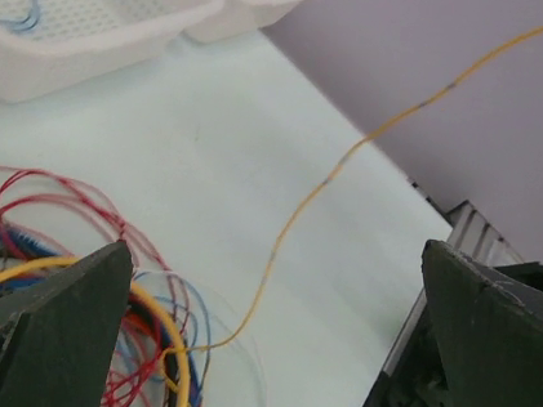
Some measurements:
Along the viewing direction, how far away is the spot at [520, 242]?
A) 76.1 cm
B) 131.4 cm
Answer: A)
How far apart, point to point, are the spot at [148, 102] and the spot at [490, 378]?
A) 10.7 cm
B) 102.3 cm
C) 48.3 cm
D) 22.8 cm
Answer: C)
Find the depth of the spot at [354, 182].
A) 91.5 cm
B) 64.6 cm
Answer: B)
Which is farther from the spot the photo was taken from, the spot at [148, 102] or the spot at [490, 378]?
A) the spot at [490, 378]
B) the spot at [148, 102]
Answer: B)
